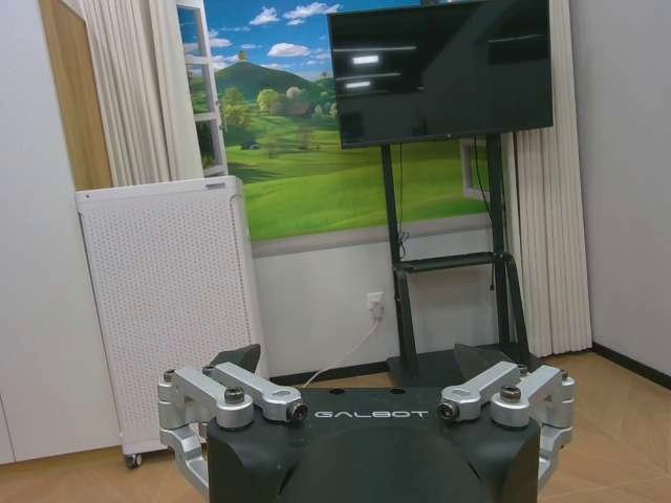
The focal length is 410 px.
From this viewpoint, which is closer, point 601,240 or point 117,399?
point 117,399

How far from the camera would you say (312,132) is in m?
2.04

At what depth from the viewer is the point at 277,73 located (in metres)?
1.99

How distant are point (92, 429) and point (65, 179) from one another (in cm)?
96.6

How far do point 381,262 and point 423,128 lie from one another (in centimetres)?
69.7

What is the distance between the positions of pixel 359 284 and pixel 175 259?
3.166 feet

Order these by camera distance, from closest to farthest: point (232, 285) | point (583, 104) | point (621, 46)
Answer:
point (232, 285), point (621, 46), point (583, 104)

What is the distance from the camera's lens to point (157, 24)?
177.4cm

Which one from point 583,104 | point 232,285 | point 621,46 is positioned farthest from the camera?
point 583,104

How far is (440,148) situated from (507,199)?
1.404 feet

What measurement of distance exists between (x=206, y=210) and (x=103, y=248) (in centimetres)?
39.4

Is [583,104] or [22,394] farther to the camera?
[583,104]

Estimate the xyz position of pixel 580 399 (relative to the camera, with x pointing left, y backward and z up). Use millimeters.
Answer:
(-1032, -1731, -602)

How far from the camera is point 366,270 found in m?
2.15

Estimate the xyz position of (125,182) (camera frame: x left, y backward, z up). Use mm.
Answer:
(930, -1822, 329)

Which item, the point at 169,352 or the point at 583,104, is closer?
the point at 169,352

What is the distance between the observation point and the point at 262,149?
2026mm

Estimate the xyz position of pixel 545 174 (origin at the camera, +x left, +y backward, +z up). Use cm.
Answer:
(-103.2, -202.5, 40.7)

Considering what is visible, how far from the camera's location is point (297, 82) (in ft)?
6.56

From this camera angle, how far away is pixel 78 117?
1587 millimetres

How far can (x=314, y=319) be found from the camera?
216.3cm

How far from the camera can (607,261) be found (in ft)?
6.51

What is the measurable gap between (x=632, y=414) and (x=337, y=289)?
135.6 centimetres
